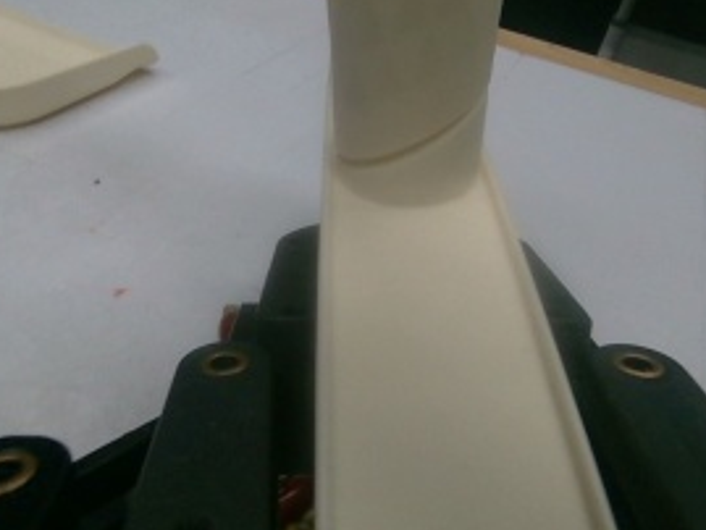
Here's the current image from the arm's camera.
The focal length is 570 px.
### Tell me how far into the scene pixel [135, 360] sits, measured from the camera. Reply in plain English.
That's 0.163 m.

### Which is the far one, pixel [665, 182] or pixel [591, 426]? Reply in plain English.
pixel [665, 182]

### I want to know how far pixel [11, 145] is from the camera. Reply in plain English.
0.231 m or so.

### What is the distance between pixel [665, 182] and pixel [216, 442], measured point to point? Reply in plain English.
The distance is about 0.284 m.

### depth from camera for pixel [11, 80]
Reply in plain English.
That's 0.266 m.

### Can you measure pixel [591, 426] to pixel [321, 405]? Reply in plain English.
The distance is about 0.034 m.

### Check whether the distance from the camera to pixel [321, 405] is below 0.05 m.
No

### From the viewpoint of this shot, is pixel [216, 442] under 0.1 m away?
Yes

